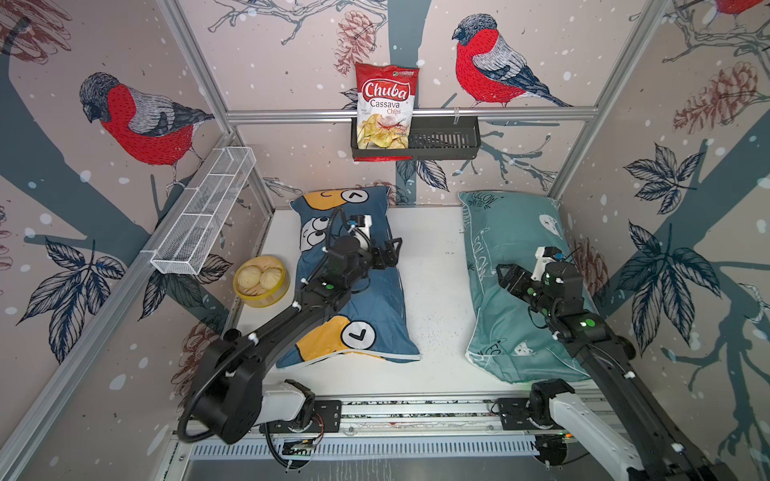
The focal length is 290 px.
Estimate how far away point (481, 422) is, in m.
0.735
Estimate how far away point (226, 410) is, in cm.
40.9
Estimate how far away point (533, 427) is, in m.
0.724
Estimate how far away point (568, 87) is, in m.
0.897
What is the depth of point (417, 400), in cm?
78.0
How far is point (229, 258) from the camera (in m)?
0.996
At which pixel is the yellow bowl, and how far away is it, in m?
(261, 281), 0.948 m
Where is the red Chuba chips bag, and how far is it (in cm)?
(385, 93), 84.5 cm
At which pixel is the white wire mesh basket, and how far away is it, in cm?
(227, 170), 91.9 cm
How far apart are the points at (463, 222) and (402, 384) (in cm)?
63.8
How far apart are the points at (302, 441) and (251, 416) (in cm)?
36.7
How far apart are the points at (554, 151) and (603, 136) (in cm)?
15.8
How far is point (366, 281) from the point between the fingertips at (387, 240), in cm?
14.3
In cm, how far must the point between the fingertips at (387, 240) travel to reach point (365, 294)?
16.7
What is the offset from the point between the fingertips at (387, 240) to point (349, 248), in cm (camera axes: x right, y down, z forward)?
-7.6, 1.2, -19.7
